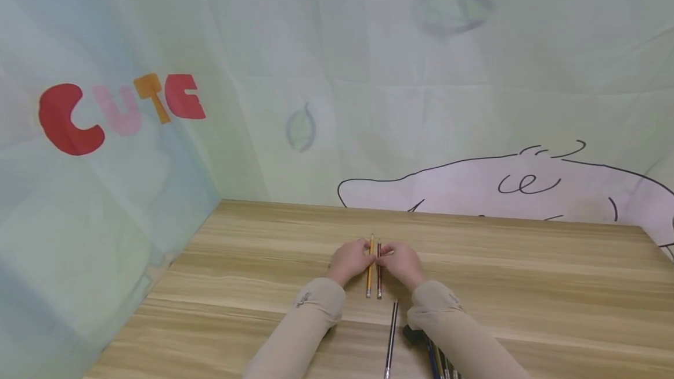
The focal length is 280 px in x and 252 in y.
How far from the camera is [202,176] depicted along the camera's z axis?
0.667 m

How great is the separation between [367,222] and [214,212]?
0.378 metres

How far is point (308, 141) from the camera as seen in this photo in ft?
1.997

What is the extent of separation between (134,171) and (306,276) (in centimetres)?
36.6

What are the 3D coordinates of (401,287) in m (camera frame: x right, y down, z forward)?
(0.118, 0.200, 0.517)

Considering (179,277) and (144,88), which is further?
(179,277)

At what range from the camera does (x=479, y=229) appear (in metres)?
0.628

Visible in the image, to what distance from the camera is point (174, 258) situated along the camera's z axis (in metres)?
0.599

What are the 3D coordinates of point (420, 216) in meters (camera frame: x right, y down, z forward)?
(0.201, 0.073, 0.675)

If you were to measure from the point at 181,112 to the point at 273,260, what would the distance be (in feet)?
1.266

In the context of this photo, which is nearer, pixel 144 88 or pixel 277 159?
pixel 144 88

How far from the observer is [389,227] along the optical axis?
0.651 metres

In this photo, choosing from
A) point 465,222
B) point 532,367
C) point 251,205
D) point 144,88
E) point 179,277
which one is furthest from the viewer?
point 251,205

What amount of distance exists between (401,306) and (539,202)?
0.404 meters

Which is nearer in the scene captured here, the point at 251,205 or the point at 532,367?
the point at 532,367

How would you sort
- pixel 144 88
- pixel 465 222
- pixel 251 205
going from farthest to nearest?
1. pixel 251 205
2. pixel 465 222
3. pixel 144 88

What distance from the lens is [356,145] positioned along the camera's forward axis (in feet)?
1.940

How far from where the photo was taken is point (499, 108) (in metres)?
0.487

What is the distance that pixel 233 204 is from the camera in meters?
0.724

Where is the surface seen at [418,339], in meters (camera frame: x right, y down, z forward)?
(0.126, 0.258, 0.433)

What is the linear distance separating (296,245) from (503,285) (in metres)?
0.411

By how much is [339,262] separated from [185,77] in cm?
47.8

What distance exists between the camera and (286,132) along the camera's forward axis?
601 mm
